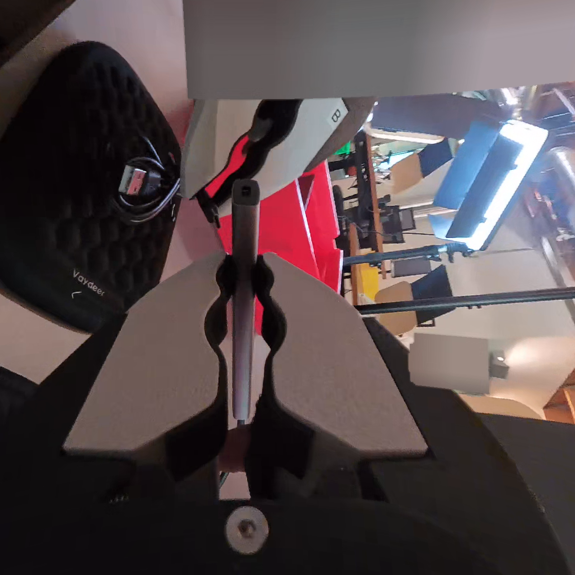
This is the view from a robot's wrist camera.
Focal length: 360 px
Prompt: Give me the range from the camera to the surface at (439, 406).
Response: 3.0 inches

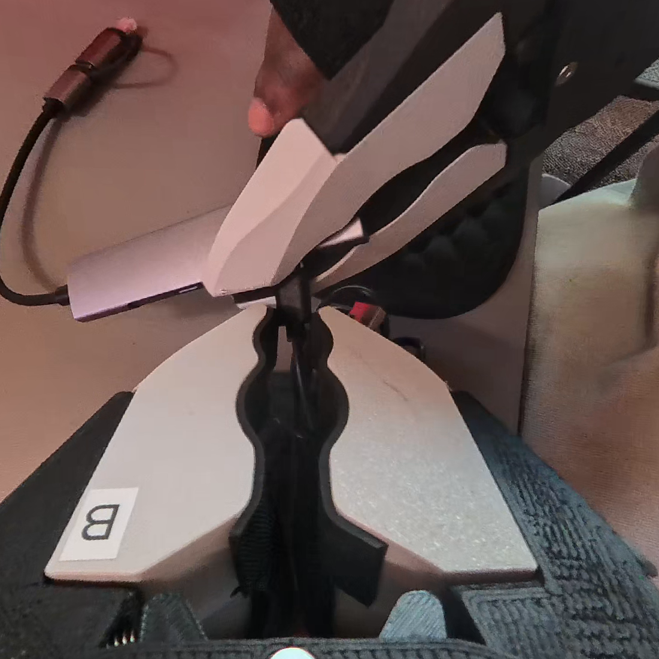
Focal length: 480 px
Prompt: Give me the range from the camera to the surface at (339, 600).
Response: 6.8 inches

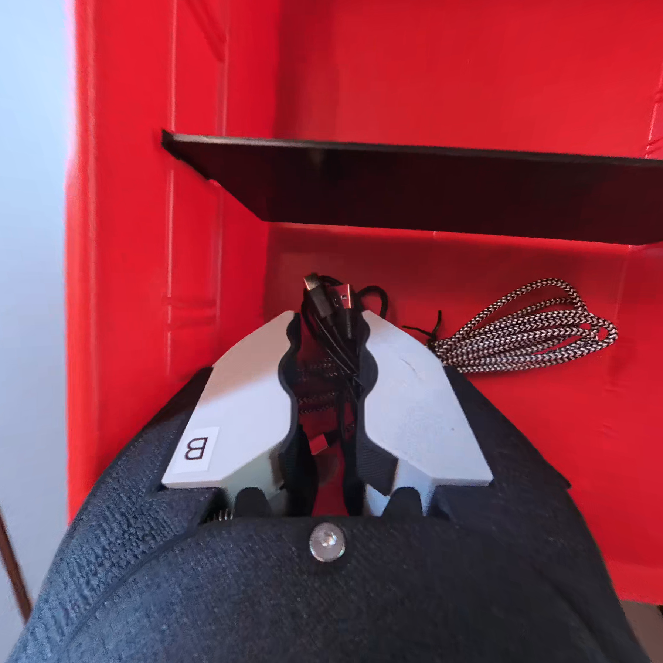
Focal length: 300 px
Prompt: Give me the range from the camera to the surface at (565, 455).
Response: 6.3 inches

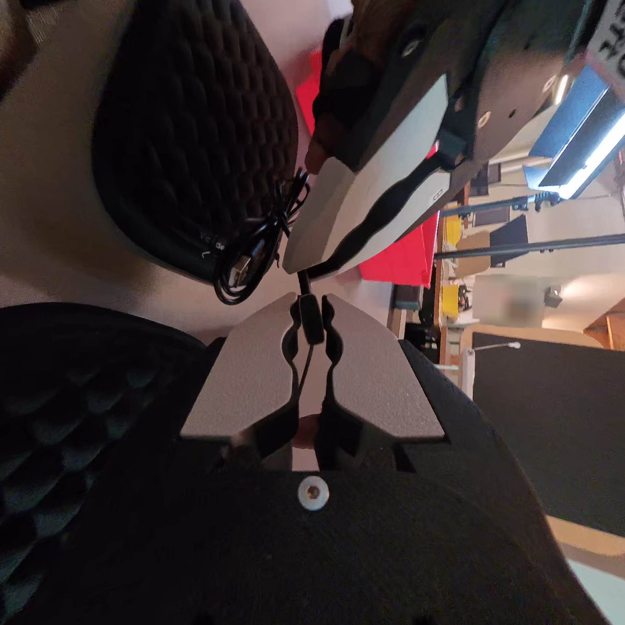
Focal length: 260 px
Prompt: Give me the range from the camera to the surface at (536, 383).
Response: 18.5 inches

